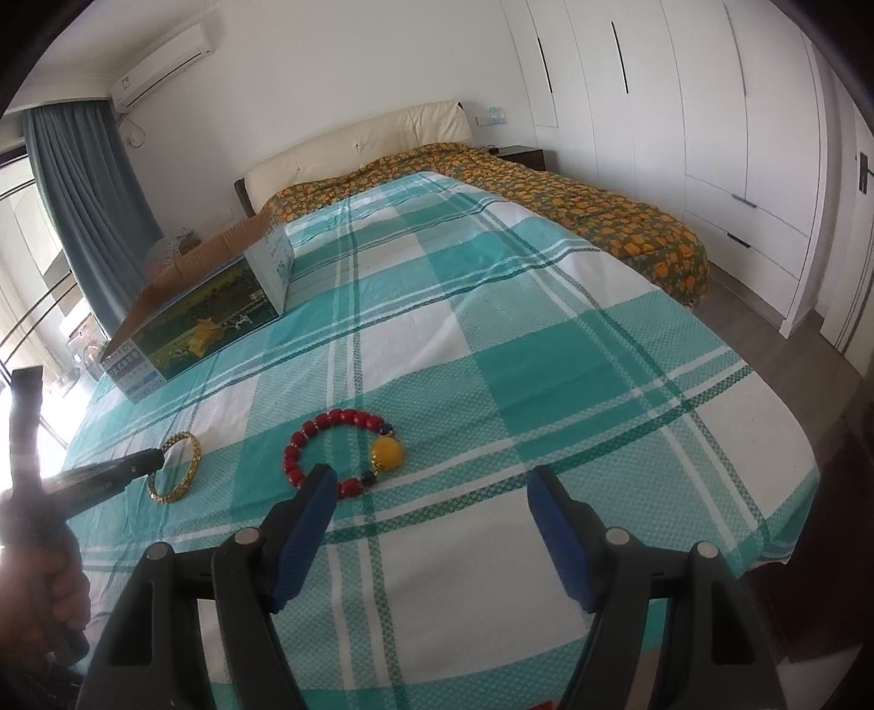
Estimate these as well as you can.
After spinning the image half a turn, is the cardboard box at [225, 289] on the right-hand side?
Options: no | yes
yes
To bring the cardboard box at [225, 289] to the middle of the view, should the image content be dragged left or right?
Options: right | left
right
